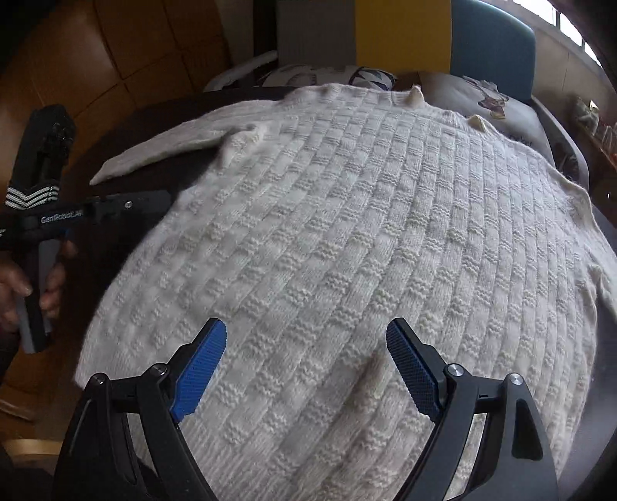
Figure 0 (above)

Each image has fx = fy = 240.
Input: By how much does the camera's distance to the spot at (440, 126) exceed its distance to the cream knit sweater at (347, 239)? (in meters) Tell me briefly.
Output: 0.069 m, approximately.
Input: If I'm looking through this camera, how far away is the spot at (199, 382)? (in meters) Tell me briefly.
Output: 0.080 m from the camera.
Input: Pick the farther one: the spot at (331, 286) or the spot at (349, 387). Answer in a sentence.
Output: It would be the spot at (331, 286).
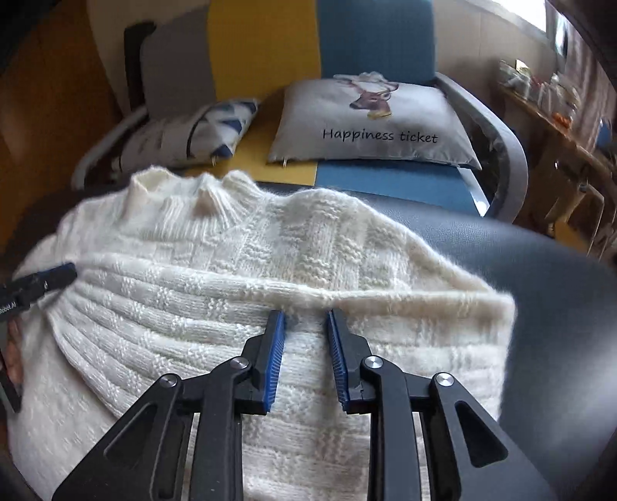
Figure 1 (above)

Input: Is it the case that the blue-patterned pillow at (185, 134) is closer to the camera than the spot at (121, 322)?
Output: no
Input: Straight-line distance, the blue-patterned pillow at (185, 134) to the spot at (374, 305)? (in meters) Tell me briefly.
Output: approx 0.652 m
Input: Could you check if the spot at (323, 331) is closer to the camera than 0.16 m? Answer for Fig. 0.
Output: yes
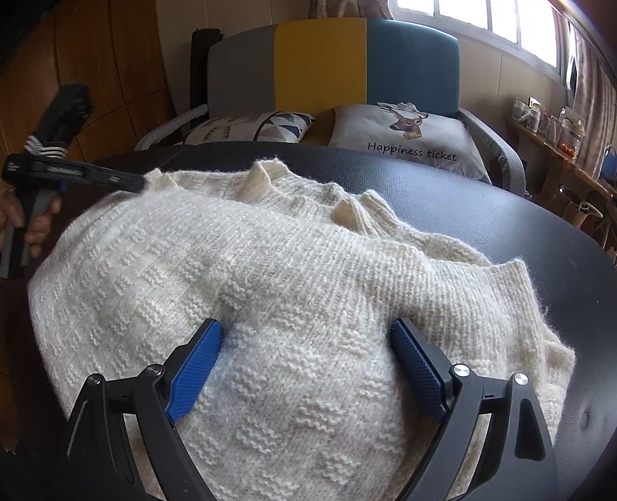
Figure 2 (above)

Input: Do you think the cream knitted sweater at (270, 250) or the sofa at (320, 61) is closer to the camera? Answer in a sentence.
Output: The cream knitted sweater is nearer.
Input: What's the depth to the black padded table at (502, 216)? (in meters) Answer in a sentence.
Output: It's about 0.200 m away.
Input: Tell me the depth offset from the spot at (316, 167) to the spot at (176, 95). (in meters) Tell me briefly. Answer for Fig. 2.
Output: 0.832 m behind.
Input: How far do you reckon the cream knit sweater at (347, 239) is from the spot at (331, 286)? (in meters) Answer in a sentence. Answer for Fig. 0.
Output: They're about 0.038 m apart.
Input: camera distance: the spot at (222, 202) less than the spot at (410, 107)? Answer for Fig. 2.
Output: yes
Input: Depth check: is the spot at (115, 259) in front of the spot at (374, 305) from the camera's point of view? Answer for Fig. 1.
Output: no
